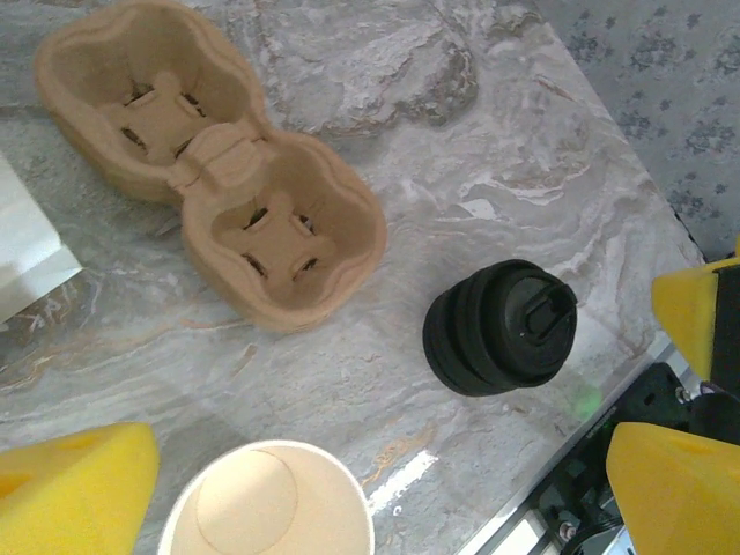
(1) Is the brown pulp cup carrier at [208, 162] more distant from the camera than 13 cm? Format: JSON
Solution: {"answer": true}
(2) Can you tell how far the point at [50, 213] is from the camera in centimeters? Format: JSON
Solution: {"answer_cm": 28.5}
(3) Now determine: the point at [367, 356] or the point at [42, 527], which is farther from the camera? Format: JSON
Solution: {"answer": "point at [367, 356]"}
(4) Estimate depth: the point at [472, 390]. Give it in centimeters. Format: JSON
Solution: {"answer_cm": 33.3}
